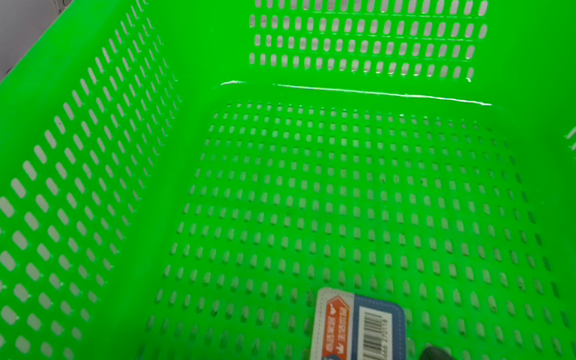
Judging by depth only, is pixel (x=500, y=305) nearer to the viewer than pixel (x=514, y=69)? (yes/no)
yes
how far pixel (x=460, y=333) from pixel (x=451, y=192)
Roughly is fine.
0.07 m
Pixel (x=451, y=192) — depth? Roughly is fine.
0.25 m
